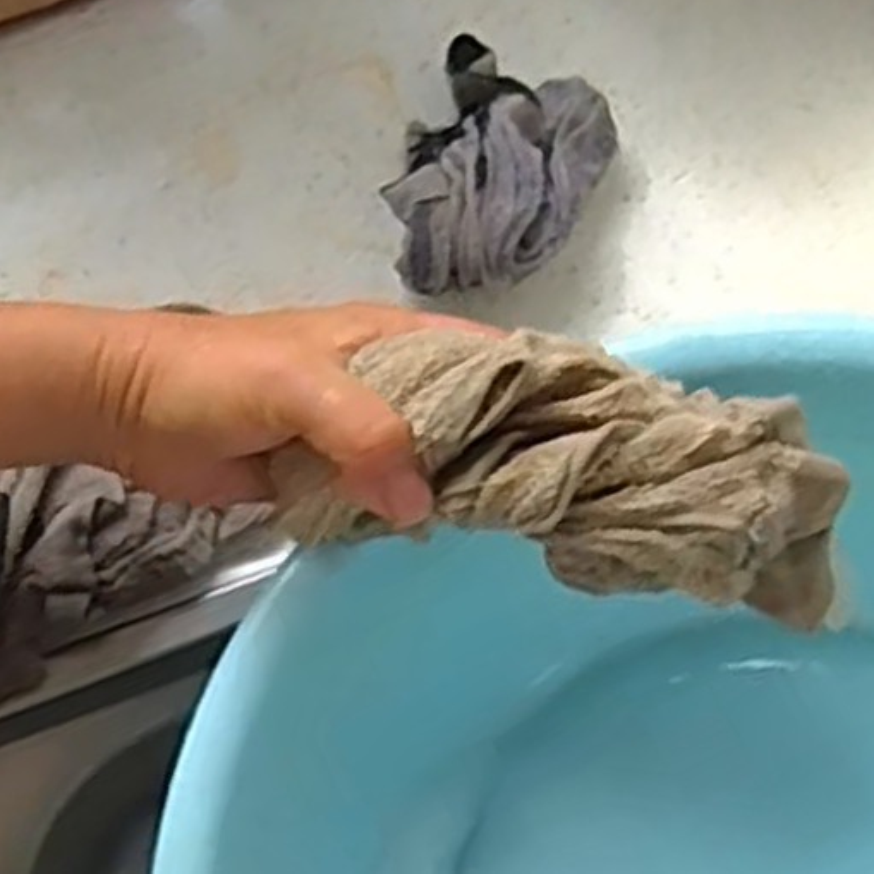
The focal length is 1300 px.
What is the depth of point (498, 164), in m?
0.514
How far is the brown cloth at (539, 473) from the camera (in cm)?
37.1
